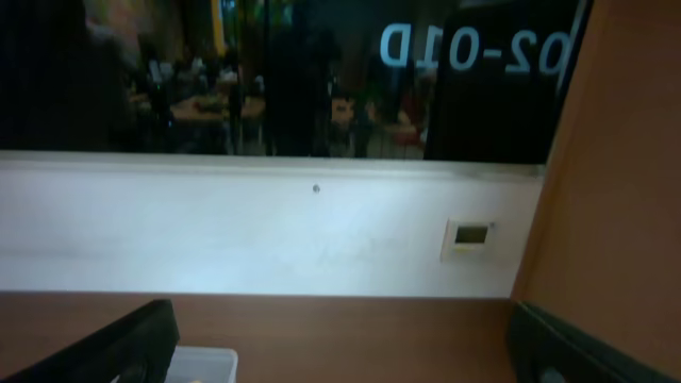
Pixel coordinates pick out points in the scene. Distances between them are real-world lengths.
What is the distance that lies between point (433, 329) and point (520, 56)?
0.69 m

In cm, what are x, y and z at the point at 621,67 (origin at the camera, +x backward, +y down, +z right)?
(-62.8, -22.5, 52.3)

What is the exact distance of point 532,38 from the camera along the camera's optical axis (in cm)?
76.6

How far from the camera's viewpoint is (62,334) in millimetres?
810

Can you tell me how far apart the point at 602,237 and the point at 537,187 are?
0.707 ft

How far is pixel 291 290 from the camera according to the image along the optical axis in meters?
0.97

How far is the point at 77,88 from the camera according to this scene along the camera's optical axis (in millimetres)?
765

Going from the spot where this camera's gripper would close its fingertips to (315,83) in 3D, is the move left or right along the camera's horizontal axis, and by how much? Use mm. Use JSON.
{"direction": "left", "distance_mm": 50}

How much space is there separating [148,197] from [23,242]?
36.6cm

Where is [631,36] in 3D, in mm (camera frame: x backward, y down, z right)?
(-607, -273, 522)

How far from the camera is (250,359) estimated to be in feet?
2.54

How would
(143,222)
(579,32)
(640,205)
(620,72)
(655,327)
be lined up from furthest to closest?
(143,222), (579,32), (620,72), (640,205), (655,327)

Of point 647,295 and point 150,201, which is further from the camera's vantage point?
point 150,201

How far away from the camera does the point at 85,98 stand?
2.537ft

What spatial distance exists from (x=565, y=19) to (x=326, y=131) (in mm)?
584

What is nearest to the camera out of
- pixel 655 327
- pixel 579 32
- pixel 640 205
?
pixel 655 327

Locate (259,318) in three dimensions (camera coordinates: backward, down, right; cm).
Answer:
(-88.7, 33.1, -20.2)

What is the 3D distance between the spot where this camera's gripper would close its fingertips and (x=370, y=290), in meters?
0.92

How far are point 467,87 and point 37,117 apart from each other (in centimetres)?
99.5

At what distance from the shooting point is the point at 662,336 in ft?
1.75

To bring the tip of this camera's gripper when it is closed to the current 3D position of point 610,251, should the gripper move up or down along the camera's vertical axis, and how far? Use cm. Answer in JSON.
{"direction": "down", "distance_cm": 8.1}

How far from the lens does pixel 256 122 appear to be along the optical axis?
818 mm

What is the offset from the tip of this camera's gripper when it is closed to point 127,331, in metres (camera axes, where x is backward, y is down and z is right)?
(0.020, -0.004, -0.046)

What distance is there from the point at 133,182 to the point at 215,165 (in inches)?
7.98

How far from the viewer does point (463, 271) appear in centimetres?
95.8

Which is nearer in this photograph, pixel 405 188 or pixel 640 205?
pixel 640 205

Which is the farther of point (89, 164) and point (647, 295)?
point (89, 164)
